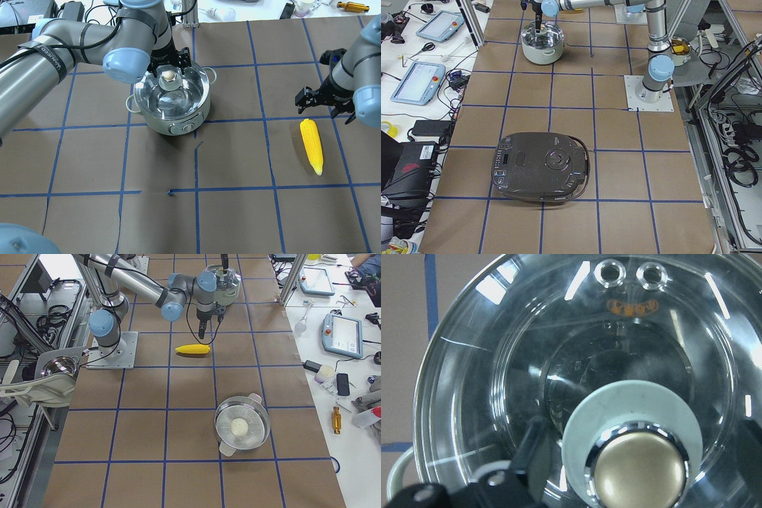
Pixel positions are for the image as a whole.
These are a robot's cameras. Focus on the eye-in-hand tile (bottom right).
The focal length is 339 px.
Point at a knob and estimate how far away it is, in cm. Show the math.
Pixel: (642, 471)
Edges: (607, 444), (670, 507)
Size in the image = sqrt((670 - 607)^2 + (507 - 444)^2) = 89 px
Actual size: about 3.7 cm
Distance from the camera = focal length * actual size / size in the image = 339 * 3.7 / 89 = 14.1 cm
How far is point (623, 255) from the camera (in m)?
0.164
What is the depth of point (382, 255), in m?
0.303
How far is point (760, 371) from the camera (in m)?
0.190
